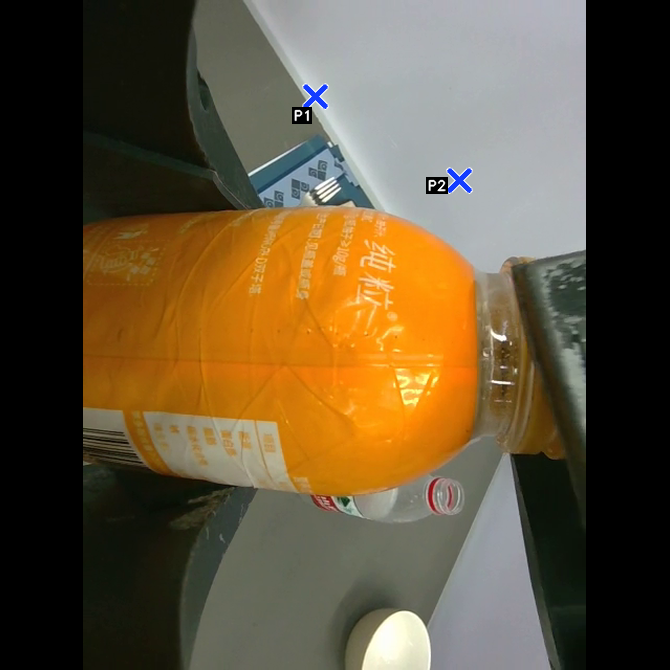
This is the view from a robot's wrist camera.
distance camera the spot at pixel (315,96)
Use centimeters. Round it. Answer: 66
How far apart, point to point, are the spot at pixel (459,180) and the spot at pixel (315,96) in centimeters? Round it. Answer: 27
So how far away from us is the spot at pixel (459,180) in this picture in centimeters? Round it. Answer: 62
